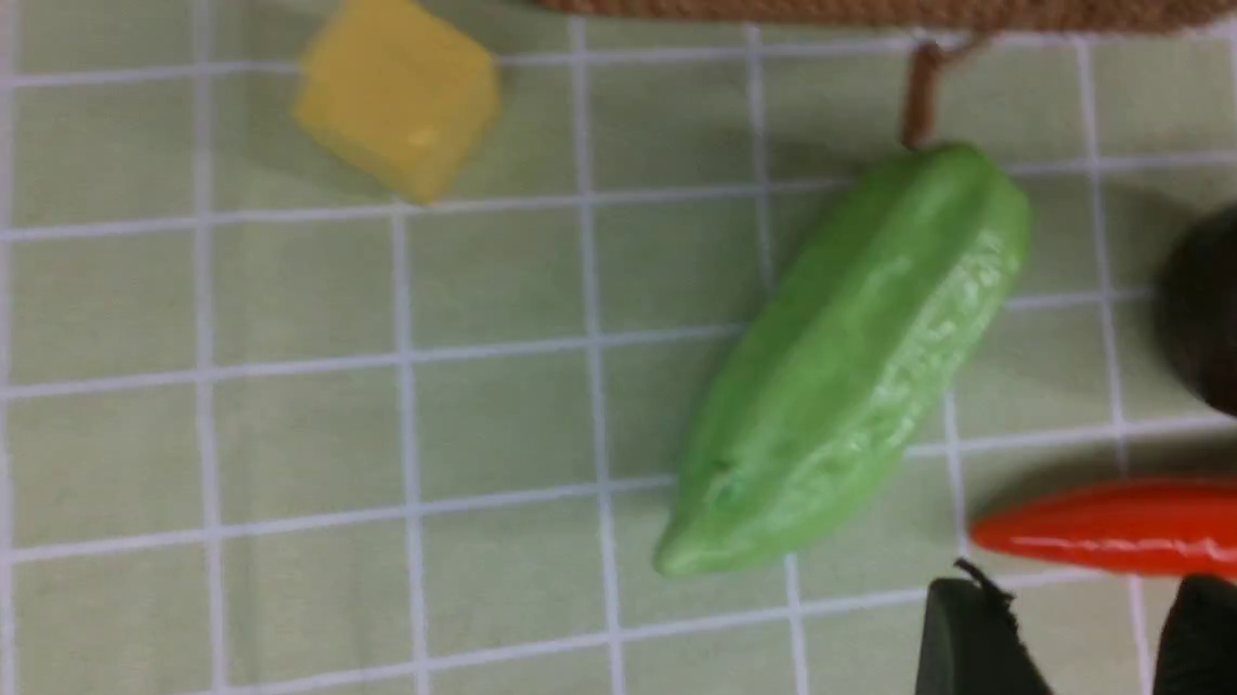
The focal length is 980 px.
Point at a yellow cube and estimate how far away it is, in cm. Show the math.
Location: (396, 106)
Opposite edges: (315, 38), (475, 144)
Span in pixels = sqrt((475 - 315)**2 + (144 - 38)**2) = 192 px
Real span ~ 4.4 cm
Depth = focal length * real span / span in pixels = 980 * 4.4 / 192 = 22.5 cm
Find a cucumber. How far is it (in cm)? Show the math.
Location: (830, 382)
Opposite edges: (705, 571), (984, 153)
Span in pixels = sqrt((984 - 705)**2 + (571 - 153)**2) = 503 px
Real span ~ 11.8 cm
Depth = focal length * real span / span in pixels = 980 * 11.8 / 503 = 23.0 cm
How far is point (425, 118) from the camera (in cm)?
22.3
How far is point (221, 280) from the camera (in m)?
0.247
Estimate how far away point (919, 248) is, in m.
0.224
